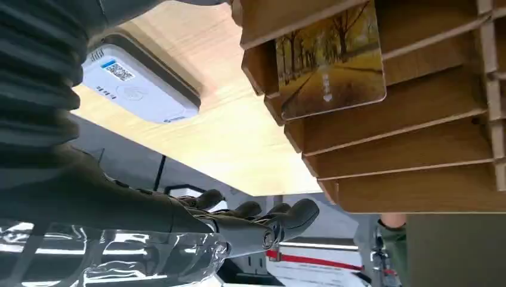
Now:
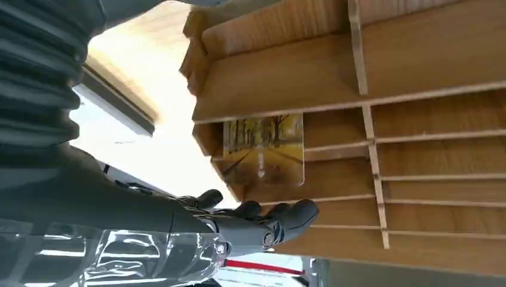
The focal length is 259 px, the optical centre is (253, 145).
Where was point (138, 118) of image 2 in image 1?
[184, 89]
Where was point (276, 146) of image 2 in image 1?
[344, 60]
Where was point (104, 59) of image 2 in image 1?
[146, 25]
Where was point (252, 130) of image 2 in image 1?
[311, 50]
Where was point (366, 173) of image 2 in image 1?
[467, 90]
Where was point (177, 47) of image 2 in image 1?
out of view
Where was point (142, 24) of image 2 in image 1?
out of view
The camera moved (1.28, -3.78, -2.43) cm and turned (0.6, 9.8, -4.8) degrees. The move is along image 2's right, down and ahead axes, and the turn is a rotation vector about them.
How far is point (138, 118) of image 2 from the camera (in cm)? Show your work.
Same point in image 1: (184, 89)
Lens distortion: small
Corrected for the turn = (184, 89) rotated by (-0.6, -9.8, 4.8) degrees = (139, 81)
Disparity in y = 81 - 118 = -37 px
Pixels from centre = 81 - 145 = -64 px
Depth = (focal length · move down - pixels from centre · move ahead) / disparity = (259 · (-3.78) - (-64) · (-2.43)) / (-37) = (-979.02 - 155.52) / (-37) = -1134.54 / (-37) = 30.7 cm
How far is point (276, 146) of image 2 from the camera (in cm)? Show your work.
Same point in image 1: (344, 60)
Lens distortion: small
Corrected for the turn = (344, 60) rotated by (-0.6, -9.8, 4.8) degrees = (303, 72)
Disparity in y = 72 - 146 = -74 px
Pixels from centre = 72 - 145 = -73 px
Depth = (focal length · move down - pixels from centre · move ahead) / disparity = (259 · (-3.78) - (-73) · (-2.43)) / (-74) = (-979.02 - 177.39) / (-74) = -1156.41 / (-74) = 15.6 cm
